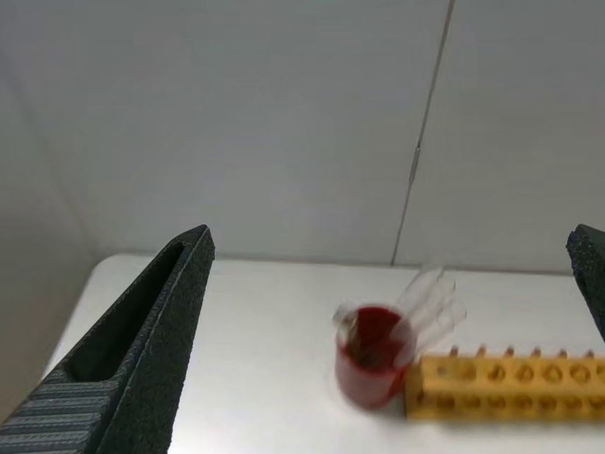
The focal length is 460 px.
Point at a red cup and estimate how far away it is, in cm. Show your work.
Pixel: (376, 357)
Endpoints: (353, 401), (391, 309)
Apparent span = sqrt((391 - 353)**2 + (401 - 309)**2) = 100 px
True span ~ 11.0 cm
Depth = focal length * true span / apparent span = 460 * 11.0 / 100 = 50.6 cm
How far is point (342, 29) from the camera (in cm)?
41.2
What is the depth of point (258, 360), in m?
0.537
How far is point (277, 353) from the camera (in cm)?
54.6
